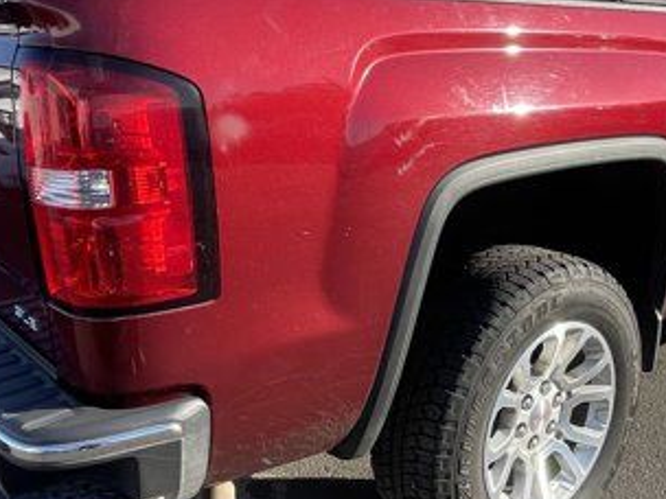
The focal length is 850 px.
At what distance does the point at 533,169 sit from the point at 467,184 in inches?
9.1

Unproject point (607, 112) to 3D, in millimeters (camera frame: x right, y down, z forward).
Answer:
(747, -372, 2217)

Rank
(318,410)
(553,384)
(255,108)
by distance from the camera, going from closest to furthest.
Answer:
(255,108)
(318,410)
(553,384)

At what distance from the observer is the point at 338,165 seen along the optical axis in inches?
69.0

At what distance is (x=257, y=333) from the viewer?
1.77 metres

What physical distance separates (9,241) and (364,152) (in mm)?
796

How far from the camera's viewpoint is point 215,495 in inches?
84.3

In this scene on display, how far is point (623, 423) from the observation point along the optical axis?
2547 mm

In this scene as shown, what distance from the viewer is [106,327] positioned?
1.66m

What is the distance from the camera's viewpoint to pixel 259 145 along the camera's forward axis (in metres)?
1.66

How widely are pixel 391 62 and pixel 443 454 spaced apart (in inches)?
38.0

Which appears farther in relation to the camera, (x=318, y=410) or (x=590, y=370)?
(x=590, y=370)

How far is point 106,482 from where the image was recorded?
1.79 m

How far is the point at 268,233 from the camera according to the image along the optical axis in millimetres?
1716

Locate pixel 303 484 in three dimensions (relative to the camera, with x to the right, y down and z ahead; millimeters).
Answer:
(-92, 796, 2941)

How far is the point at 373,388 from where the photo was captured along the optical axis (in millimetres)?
2012

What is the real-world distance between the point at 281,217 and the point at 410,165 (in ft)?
1.07

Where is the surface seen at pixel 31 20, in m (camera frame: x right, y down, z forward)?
(-0.56, -0.43, 1.65)

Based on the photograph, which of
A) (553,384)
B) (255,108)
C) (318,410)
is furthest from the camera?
(553,384)

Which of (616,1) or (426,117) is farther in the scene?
(616,1)

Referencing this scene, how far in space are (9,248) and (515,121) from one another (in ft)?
3.89

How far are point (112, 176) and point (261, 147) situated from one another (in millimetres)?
279

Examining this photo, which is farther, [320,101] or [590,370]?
[590,370]
